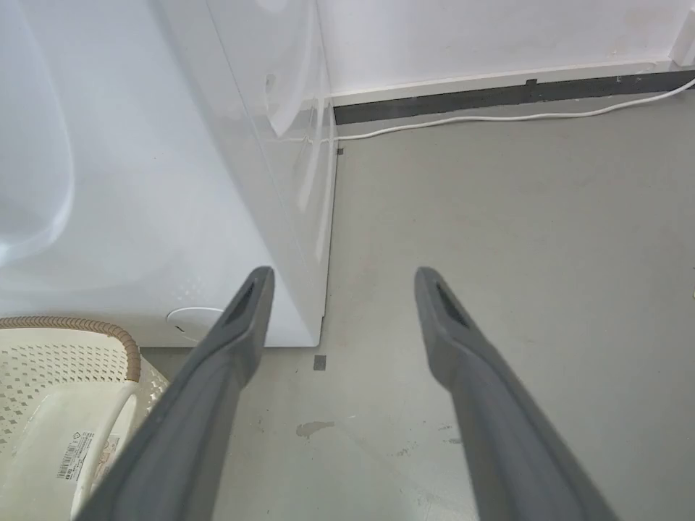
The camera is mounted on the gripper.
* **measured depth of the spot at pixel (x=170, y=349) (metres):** 0.497
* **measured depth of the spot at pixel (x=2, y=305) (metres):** 0.391
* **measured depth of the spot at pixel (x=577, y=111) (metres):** 0.674
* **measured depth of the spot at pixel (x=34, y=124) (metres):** 0.217
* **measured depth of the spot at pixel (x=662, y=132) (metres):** 0.619
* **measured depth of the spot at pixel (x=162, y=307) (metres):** 0.374
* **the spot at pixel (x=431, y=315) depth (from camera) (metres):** 0.094
